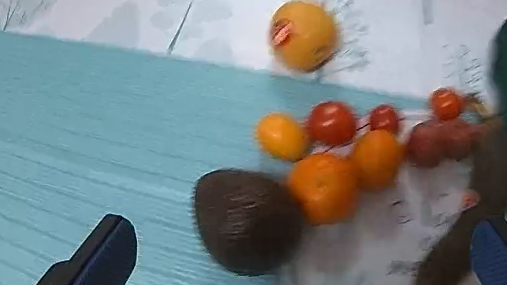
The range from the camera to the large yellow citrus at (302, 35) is 0.286 m.
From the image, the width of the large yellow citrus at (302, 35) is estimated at 0.053 m.
